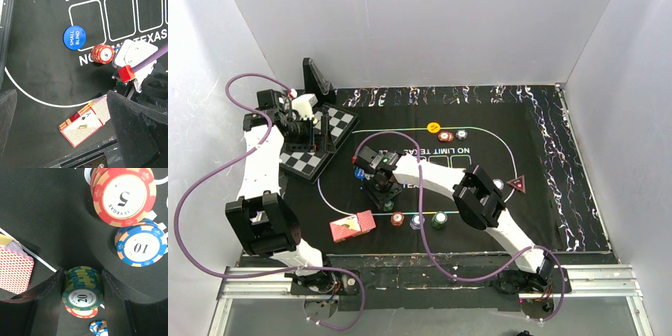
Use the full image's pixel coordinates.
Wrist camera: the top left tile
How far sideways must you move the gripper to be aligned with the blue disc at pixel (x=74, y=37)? Right: 2.4 centimeters.
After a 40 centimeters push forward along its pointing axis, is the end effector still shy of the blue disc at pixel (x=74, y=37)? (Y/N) N.
